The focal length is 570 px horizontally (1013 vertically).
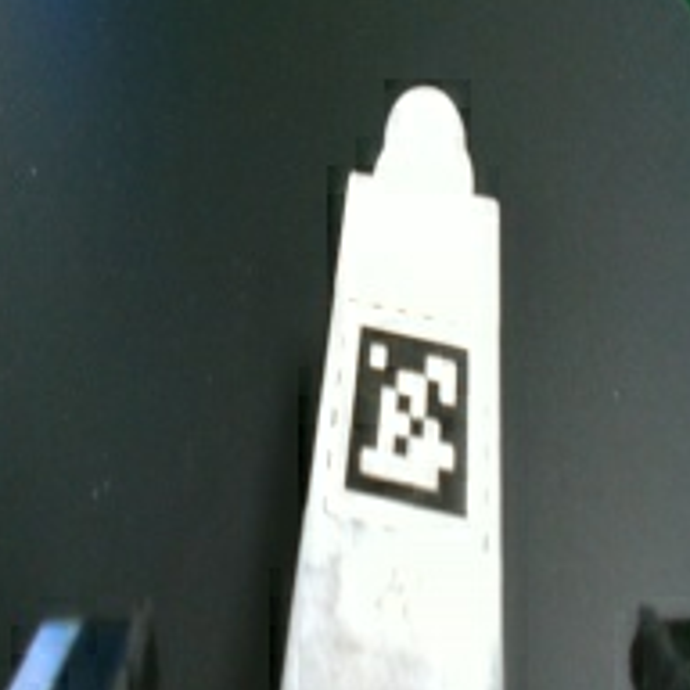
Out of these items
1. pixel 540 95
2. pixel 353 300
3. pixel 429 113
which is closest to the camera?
pixel 353 300

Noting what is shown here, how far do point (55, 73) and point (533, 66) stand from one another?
0.149 meters

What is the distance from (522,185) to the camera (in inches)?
6.32

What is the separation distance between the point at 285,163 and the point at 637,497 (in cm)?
10.3

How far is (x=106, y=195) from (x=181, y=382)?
0.046m

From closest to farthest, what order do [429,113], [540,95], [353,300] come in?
1. [353,300]
2. [429,113]
3. [540,95]

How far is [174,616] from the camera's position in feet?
0.376

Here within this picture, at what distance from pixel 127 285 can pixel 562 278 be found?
112mm

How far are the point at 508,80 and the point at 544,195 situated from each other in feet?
0.100

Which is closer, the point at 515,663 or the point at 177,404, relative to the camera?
the point at 515,663

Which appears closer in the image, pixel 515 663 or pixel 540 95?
pixel 515 663

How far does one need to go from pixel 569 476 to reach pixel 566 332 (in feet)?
0.079

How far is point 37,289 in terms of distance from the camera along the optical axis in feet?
0.482

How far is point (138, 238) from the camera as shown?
153 mm

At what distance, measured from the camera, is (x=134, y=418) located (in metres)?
0.132

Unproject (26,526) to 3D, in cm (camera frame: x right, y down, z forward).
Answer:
(-6.7, 2.2, 12.2)

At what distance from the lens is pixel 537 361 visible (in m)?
0.138

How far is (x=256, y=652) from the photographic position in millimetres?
112

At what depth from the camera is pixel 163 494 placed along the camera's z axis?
0.125m

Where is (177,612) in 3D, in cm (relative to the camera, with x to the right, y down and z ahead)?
(-3.4, 3.0, 11.5)

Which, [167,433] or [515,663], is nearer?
[515,663]

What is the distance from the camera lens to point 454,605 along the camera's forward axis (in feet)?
0.268

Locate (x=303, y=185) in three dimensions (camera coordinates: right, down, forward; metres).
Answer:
(-0.012, -0.025, 0.161)
